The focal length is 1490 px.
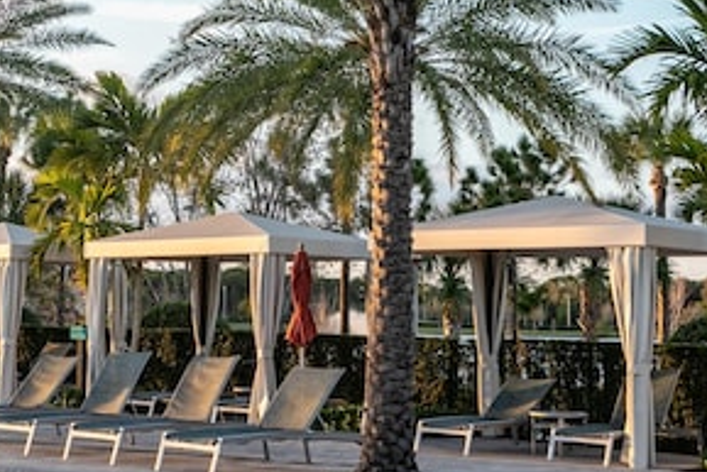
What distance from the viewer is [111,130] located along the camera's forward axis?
94.3 ft

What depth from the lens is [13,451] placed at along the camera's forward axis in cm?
1565

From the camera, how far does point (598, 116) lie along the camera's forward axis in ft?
64.7

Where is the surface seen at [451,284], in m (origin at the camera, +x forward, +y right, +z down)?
(38.52, 2.47, 1.23)

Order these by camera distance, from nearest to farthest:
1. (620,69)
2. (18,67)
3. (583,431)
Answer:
(583,431) < (620,69) < (18,67)

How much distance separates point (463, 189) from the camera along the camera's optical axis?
3913cm

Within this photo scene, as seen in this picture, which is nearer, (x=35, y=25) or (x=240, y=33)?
(x=240, y=33)

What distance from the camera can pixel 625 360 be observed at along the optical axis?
671 inches

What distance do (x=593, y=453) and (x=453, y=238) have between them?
2.85 metres

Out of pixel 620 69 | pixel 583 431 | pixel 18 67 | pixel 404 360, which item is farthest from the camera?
pixel 18 67

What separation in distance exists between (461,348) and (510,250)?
277 centimetres

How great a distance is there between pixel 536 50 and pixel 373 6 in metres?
8.93

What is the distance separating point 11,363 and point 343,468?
27.6 feet

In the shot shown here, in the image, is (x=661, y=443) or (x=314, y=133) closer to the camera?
(x=661, y=443)

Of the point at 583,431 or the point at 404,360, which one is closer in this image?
the point at 404,360

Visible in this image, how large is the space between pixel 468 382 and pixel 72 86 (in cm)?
1026

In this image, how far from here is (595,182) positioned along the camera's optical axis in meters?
21.5

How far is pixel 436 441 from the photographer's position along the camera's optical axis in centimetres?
1843

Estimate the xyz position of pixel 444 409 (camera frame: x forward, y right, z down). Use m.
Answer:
(20.20, 1.18, 2.29)

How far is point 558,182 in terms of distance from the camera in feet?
123

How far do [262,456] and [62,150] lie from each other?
1327cm

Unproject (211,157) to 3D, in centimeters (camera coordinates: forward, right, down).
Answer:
(2155, -206, -113)

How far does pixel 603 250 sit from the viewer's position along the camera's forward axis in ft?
57.8
